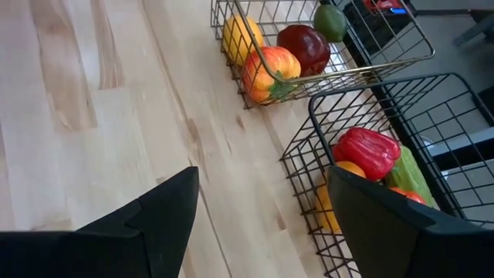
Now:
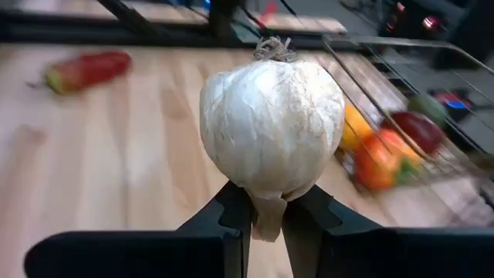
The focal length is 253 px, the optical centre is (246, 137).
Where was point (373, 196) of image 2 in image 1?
[259, 109]
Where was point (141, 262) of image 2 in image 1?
on the gripper
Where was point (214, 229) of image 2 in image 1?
on the gripper
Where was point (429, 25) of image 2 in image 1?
out of view
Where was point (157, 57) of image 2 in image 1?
out of view
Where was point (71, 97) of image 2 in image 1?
out of view
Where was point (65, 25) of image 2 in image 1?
out of view
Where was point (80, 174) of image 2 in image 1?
out of view
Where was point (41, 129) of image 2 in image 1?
out of view
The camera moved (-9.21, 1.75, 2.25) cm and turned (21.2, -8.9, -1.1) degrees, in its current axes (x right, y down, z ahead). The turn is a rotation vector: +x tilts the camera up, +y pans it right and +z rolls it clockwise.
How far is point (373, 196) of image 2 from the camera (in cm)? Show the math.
In image 1: (259, 109)
Lens distortion: small
Without the rotation = (259, 109) rotated by (-21.2, 8.9, 1.1) degrees = (300, 206)
Shift in x = 300 − 373 = -73 px
Pixels from centre = 300 − 246 = 54 px
Depth = (focal length × move right − pixels from centre × move ahead) ÷ shift = (253 × (-9.21) − 54 × 2.25) ÷ (-73) = (-2330.13 − 121.5) ÷ (-73) = -2451.63 ÷ (-73) = 33.6 cm
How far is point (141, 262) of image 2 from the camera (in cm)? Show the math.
In image 1: it moves with the camera, so can't triangulate
Estimated depth ≈ 3.5 cm
